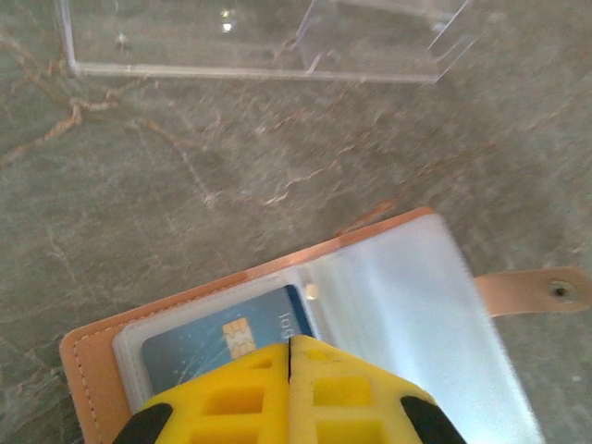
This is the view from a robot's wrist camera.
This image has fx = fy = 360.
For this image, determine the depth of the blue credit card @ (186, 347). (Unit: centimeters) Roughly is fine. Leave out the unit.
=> 11
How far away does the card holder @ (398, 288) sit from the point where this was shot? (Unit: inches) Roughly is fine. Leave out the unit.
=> 6
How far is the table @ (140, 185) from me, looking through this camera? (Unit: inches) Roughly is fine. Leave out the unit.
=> 5
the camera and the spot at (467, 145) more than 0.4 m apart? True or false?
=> false
